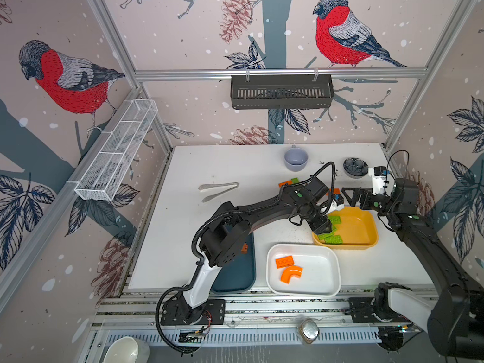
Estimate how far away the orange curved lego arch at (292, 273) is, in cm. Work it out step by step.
Opposite edges: (280, 278), (303, 268)
True size ≈ 8.9 cm
Size in the image = √((303 − 280)² + (278 − 268)²) = 25 px
Focal length ≈ 230 px
Distance from the camera = focal length × true size / size in the image = 230 × 8.9 / 25 = 81.9 cm
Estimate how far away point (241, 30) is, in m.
0.875
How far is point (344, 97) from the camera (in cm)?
107.7
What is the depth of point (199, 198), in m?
1.041
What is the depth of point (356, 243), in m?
0.889
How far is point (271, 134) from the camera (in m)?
1.252
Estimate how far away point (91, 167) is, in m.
0.692
